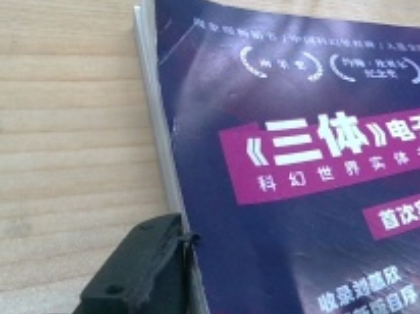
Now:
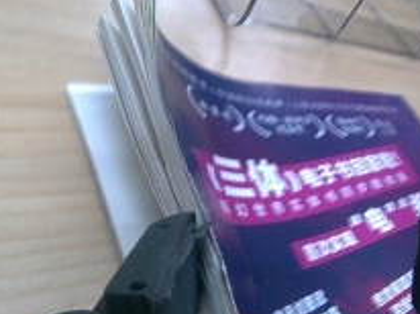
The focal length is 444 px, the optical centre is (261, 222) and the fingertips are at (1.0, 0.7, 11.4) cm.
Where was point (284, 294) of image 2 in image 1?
[341, 272]
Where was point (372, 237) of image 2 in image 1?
out of view
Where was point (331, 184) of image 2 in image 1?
out of view
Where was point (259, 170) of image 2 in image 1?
[333, 125]
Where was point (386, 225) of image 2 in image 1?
out of view
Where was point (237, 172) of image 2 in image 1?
[300, 133]
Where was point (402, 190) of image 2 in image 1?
out of view
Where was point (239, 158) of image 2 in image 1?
[306, 115]
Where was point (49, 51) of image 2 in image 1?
out of view
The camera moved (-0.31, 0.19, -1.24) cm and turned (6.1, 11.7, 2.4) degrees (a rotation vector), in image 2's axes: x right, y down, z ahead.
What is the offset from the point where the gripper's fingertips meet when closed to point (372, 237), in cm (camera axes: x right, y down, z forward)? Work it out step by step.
Match in image 1: out of view, so can't triangulate
Depth by eye ≈ 16.4 cm
Right of the camera = (x - centre x) · depth / focal length = (372 - 261) · 16.4 / 444 = 4.1 cm
Down from the camera = (y - centre y) · depth / focal length = (237 - 222) · 16.4 / 444 = 0.6 cm
Offset = (right, down, depth) - fingertips = (4.1, 0.6, 16.4) - (1.0, 0.7, 11.4) = (3.1, -0.1, 5.0) cm
Between the fingers? no
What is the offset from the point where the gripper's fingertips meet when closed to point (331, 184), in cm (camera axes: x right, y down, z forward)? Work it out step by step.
Match in image 1: out of view, so can't triangulate
Depth by eye ≈ 17.3 cm
Right of the camera = (x - centre x) · depth / focal length = (331 - 261) · 17.3 / 444 = 2.7 cm
Down from the camera = (y - centre y) · depth / focal length = (184 - 222) · 17.3 / 444 = -1.5 cm
Offset = (right, down, depth) - fingertips = (2.7, -1.5, 17.3) - (1.0, 0.7, 11.4) = (1.7, -2.2, 5.9) cm
Between the fingers? no
